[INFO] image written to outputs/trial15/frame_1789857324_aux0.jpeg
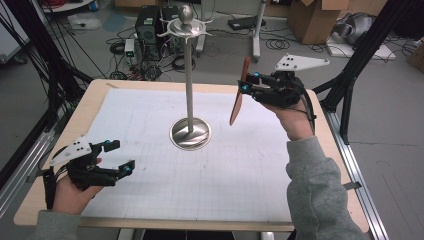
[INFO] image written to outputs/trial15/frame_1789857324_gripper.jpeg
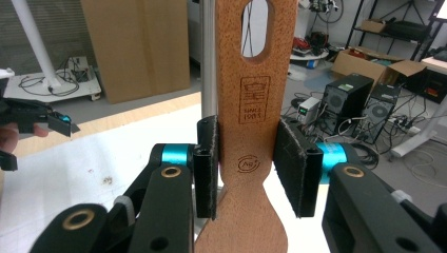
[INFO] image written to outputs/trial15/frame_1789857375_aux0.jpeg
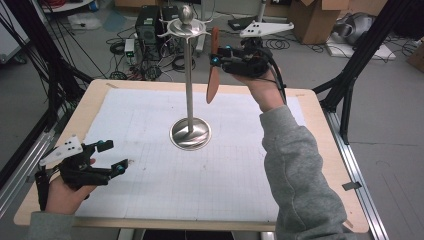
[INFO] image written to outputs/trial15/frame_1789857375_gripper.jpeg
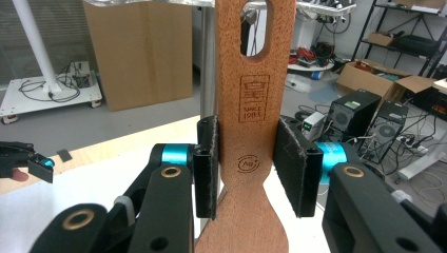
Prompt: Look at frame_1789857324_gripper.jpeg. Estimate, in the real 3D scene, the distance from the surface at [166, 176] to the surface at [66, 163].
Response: 53.9 cm.

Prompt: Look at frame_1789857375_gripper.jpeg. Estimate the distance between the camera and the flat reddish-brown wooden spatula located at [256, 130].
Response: 9.1 cm.

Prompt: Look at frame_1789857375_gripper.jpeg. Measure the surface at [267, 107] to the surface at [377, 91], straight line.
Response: 252.1 cm.

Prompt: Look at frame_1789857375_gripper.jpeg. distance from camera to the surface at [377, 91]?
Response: 213.5 cm.

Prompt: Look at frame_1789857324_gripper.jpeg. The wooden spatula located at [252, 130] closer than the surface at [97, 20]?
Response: Yes.

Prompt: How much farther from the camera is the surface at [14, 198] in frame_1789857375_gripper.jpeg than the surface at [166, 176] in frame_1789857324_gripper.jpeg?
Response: 38.8 cm.

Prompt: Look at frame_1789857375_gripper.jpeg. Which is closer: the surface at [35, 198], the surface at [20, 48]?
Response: The surface at [35, 198].

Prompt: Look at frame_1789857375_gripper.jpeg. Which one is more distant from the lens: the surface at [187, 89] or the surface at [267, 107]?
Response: The surface at [187, 89].

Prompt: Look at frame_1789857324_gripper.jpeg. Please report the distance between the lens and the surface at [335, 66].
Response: 249.1 cm.

